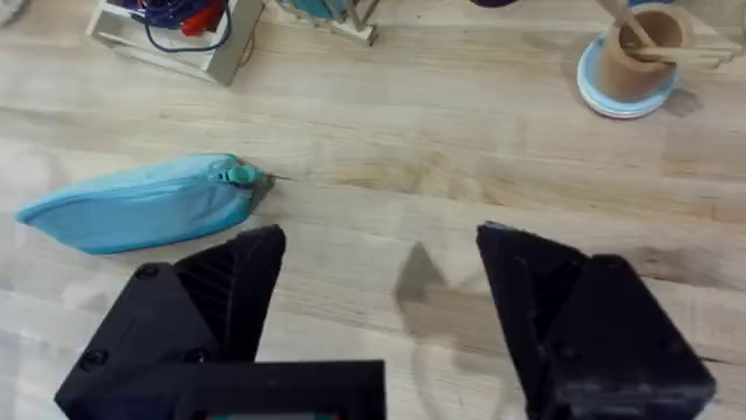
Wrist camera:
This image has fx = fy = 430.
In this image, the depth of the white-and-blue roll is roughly thirty-eight centimetres.
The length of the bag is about twenty-four centimetres.
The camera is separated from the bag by forty centimetres.
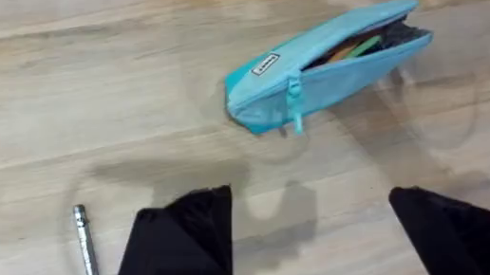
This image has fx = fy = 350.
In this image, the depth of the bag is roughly thirty-three centimetres.
